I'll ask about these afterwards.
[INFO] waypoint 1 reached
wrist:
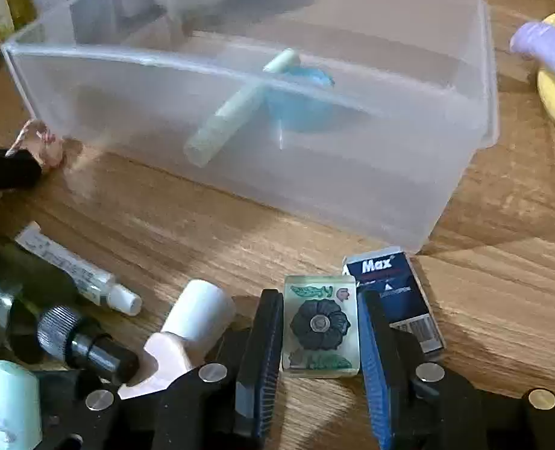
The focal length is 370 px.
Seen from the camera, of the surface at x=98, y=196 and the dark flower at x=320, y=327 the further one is the surface at x=98, y=196.
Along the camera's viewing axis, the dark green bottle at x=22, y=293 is 113 mm out.
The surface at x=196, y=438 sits 60 mm from the camera.
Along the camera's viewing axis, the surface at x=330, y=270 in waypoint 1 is 157 mm out.
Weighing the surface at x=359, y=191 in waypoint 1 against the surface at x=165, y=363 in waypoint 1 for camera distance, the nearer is the surface at x=165, y=363 in waypoint 1.
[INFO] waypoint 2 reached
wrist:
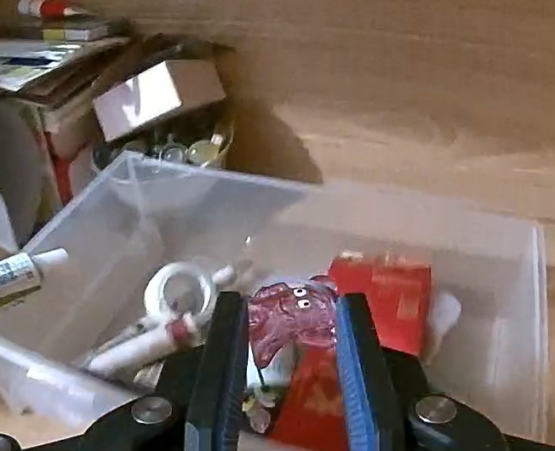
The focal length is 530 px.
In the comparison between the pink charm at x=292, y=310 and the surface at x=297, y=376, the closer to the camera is the pink charm at x=292, y=310.
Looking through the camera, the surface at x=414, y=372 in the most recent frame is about 96 mm away.
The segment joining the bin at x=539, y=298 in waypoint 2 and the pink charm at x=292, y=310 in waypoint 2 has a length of 142 mm.
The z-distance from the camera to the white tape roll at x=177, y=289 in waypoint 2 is 292 mm.
